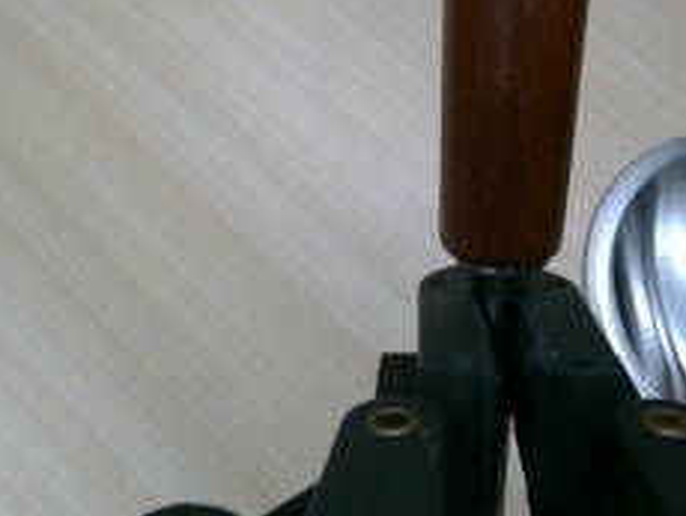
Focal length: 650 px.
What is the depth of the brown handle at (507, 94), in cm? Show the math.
Real size ~ 1.6 cm
Edges: (446, 93), (577, 96)
Size in pixels = sqrt((577 - 446)**2 + (96 - 93)**2) = 131 px
Depth = focal length * real size / size in pixels = 650 * 1.6 / 131 = 7.9 cm
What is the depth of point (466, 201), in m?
0.086
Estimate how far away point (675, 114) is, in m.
0.285
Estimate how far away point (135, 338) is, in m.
0.223
